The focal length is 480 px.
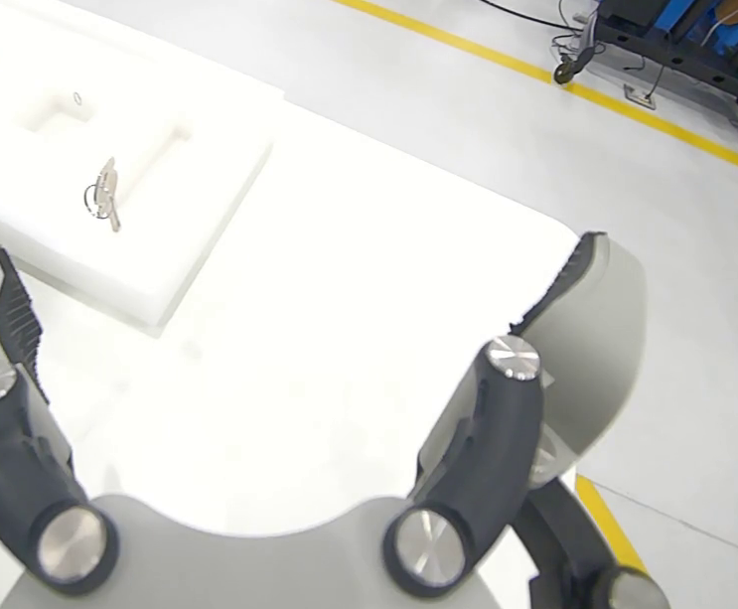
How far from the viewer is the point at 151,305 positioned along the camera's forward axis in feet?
0.817

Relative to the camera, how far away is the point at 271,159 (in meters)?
0.366

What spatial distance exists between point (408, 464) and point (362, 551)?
0.240 meters

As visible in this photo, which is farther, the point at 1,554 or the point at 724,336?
the point at 724,336

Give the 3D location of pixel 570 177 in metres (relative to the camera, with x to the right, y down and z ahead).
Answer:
(0.601, -0.385, 1.535)

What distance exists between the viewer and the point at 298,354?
30.4cm

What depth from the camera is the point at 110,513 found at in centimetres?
6.3

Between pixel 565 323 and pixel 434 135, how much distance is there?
4.764ft

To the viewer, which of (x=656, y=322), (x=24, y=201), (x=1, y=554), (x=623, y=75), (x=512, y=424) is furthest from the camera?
(x=623, y=75)

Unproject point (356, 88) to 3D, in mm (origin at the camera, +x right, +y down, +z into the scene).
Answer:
(-46, -677, 1452)

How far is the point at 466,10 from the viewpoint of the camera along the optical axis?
6.364 feet

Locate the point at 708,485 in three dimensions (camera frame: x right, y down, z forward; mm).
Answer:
(683, 365, 1142)

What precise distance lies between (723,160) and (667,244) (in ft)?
2.212

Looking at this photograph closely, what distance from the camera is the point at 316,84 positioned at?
1407 millimetres

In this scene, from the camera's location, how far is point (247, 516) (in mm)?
257

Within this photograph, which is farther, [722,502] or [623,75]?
[623,75]

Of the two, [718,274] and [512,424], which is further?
[718,274]

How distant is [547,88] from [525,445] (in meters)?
1.978

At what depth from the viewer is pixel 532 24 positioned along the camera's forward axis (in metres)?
2.036

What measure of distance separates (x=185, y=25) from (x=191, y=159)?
1.430 metres

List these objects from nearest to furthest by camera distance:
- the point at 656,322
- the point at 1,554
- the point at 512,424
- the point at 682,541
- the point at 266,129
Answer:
1. the point at 512,424
2. the point at 1,554
3. the point at 266,129
4. the point at 682,541
5. the point at 656,322

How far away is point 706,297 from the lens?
4.725 ft
